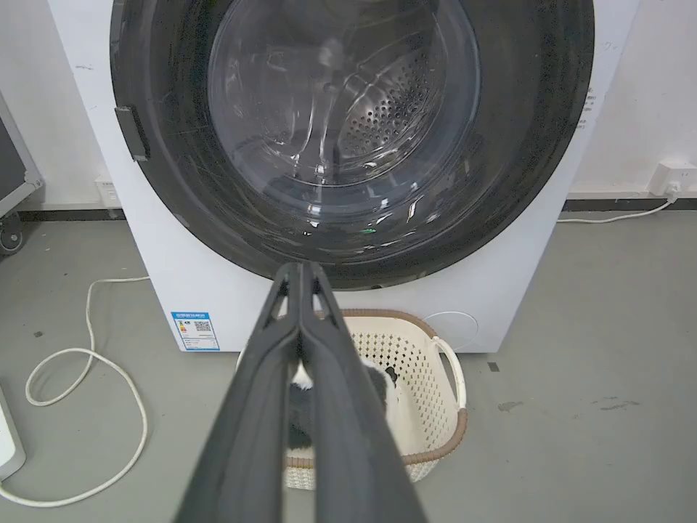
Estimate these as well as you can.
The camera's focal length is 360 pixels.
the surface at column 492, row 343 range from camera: 67.3 cm.
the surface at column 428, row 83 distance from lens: 41.6 cm.
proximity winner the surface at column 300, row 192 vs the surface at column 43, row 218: The surface at column 300, row 192.
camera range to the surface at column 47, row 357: 68.1 cm.
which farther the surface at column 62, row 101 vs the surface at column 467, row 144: The surface at column 62, row 101.
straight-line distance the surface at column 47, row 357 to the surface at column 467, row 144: 88.8 cm.
